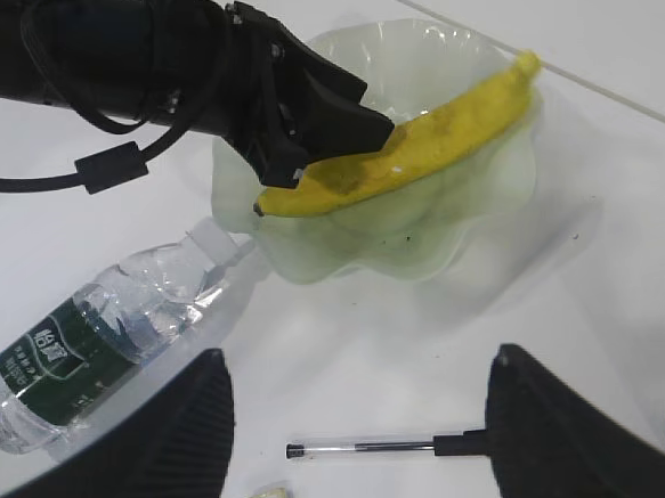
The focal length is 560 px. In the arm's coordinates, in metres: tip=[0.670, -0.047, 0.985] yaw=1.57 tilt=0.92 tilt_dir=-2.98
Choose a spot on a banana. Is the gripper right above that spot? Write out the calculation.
Banana: pixel (443, 136)
Going straight down, the gripper lands at: (434, 465)
Error right in the picture ≈ 0.024 m
Error up in the picture ≈ 0.196 m
Picture right, in the arm's axes = (cos(yaw), sin(yaw)) = (cos(1.57), sin(1.57)) = (0.001, 1.000)
Picture up, in the arm's axes = (-sin(yaw), cos(yaw)) = (-1.000, 0.001)
Move = error right × picture right + error up × picture up = 0.024 × (0.001, 1.000) + 0.196 × (-1.000, 0.001) = (-0.196, 0.024) m
Target = tip + move = (0.670, -0.047) + (-0.196, 0.024) = (0.474, -0.023) m
Distance to move = √((-0.196)² + 0.024²) = 0.197 m
Lined up (within 0.02 m)? 0.197 ≥ 0.02, so no
